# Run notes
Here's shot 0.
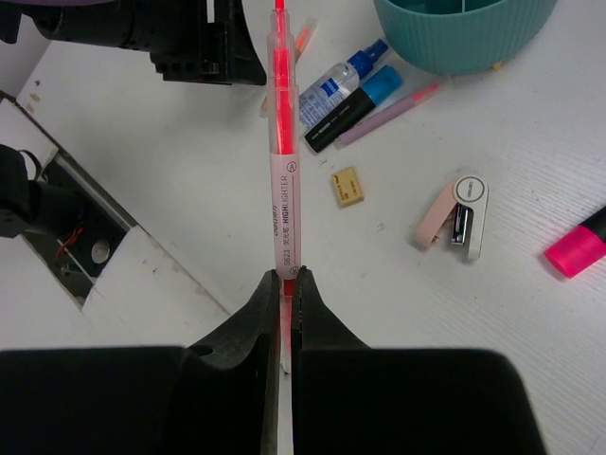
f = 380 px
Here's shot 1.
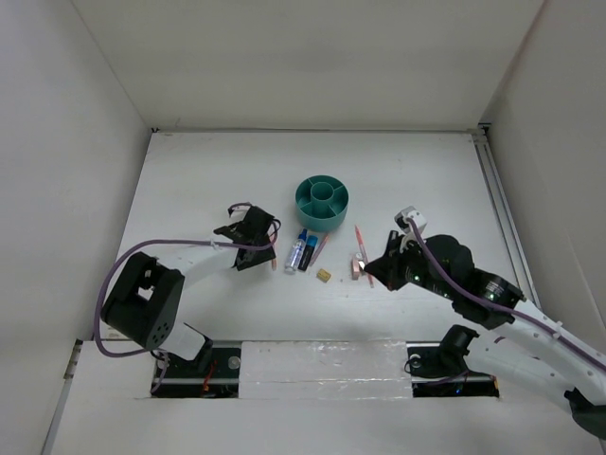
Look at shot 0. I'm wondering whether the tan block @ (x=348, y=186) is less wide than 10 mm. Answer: no
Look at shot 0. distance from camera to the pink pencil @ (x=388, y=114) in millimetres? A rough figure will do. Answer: about 351 mm
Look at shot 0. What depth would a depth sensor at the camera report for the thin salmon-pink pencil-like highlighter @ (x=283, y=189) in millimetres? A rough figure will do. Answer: about 126 mm
